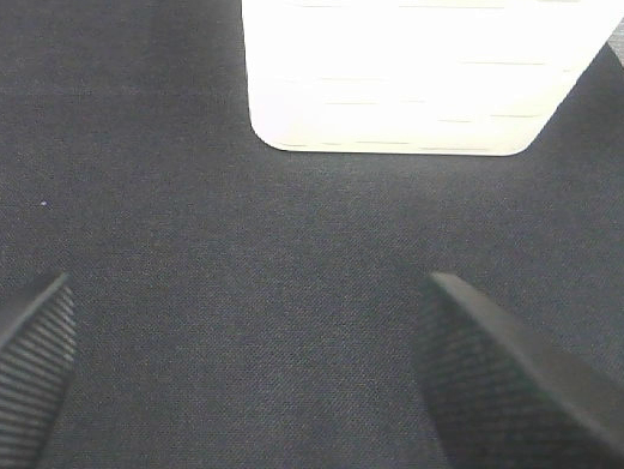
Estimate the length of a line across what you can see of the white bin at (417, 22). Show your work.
True size ≈ 21.0 cm
Edge pixels: (243, 23), (618, 23)
Size in pixels = 618 - 243 = 375 px
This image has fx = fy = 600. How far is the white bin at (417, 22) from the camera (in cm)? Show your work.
Depth = focal length · true size / size in pixels = 600 · 21.0 / 375 = 33.6 cm
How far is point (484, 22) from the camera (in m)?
0.34
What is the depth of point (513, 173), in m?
0.44
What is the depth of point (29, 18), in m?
0.55
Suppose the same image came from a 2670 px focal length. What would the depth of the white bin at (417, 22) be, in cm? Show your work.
Depth = focal length · true size / size in pixels = 2670 · 21.0 / 375 = 149.5 cm
